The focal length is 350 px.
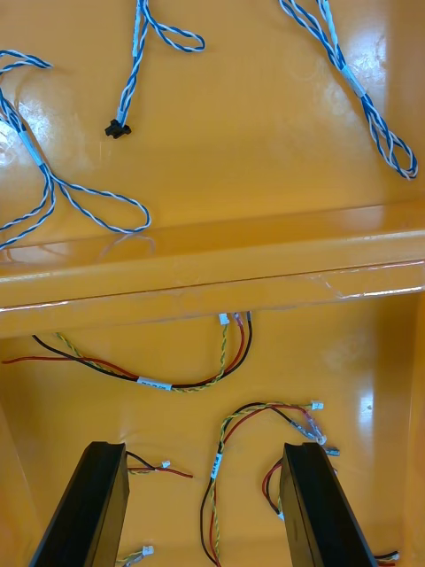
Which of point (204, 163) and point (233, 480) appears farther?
point (233, 480)

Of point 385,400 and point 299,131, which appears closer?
point 299,131

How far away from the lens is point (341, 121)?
20.1 cm

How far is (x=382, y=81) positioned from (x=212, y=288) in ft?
0.51

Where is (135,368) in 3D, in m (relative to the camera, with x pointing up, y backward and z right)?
(-0.060, -0.244, -0.049)

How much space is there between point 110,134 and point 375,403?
25.7 cm

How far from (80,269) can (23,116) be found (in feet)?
0.35

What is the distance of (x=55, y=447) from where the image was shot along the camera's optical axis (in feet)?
0.86

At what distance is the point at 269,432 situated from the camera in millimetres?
261

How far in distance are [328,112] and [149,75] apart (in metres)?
0.10

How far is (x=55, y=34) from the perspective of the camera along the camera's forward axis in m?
0.18

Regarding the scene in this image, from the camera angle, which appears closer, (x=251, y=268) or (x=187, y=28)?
(x=251, y=268)

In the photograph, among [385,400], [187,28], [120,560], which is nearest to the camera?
[187,28]

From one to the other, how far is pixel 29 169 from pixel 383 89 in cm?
21.0

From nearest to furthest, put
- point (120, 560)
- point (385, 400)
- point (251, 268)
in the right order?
point (251, 268)
point (385, 400)
point (120, 560)

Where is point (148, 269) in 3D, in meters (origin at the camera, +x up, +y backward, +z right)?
(0.006, -0.160, -0.026)

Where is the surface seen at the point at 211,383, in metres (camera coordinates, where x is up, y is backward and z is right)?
(-0.069, -0.242, 0.004)

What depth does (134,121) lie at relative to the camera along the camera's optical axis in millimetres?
199

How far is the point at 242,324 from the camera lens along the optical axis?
0.23 metres

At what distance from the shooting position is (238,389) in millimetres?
251

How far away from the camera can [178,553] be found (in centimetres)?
29.4

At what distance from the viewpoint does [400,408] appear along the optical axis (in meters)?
0.26

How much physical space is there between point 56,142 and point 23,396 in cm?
17.5
